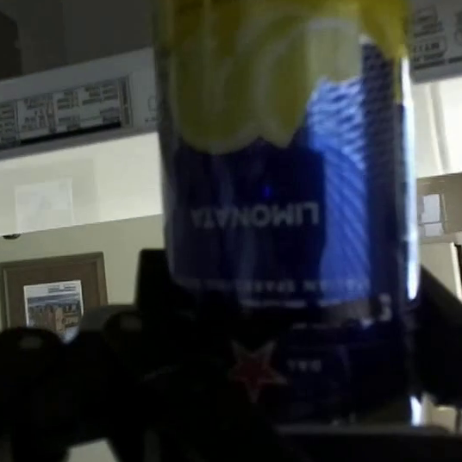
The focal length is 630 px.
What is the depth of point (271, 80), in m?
0.12
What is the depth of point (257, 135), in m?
0.12
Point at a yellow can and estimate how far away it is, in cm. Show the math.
Pixel: (284, 104)
Endpoints: (162, 167), (411, 159)
Size in the image = √((411 - 162)² + (167 - 159)²) = 249 px
True size ≈ 5.2 cm
Depth = focal length × true size / size in the image = 630 × 5.2 / 249 = 13.2 cm
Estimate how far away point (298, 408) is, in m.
0.12
